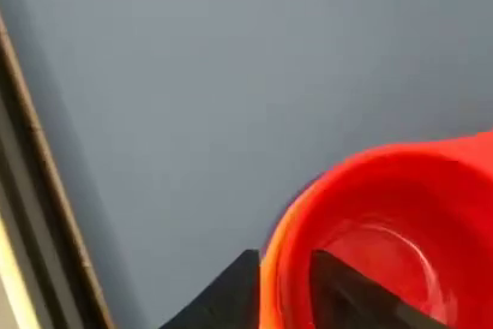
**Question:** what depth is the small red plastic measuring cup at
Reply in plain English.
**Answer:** The estimated depth of the small red plastic measuring cup from the camera is 120 millimetres.

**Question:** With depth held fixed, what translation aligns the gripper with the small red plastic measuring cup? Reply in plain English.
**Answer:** The end effector points straight at the small red plastic measuring cup after shifting 56 millimetres right and 8 millimetres up.

